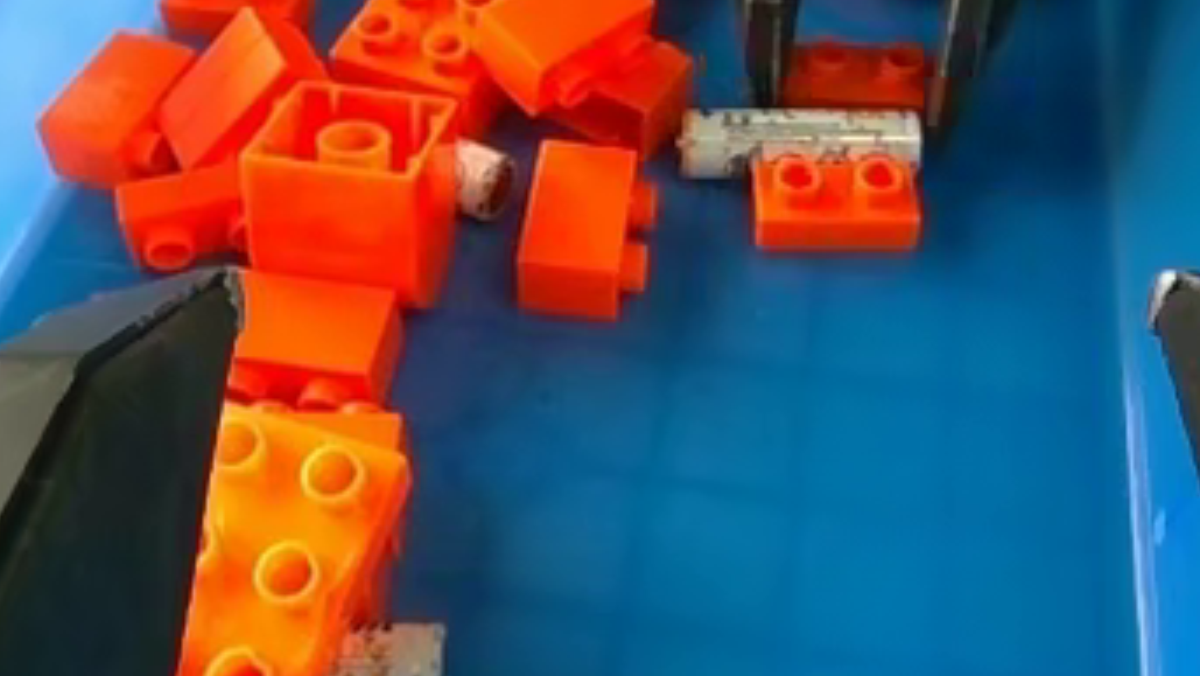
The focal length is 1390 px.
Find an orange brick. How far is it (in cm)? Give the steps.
Location: (809, 201)
Edges: (753, 203), (918, 203)
Span in pixels = 918 - 753 = 165 px
Actual span ≈ 3.0 cm
Distance = focal length × actual span / span in pixels = 1390 × 3.0 / 165 = 25.3 cm
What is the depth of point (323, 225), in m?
0.229
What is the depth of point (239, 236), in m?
0.248
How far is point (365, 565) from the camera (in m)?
0.188
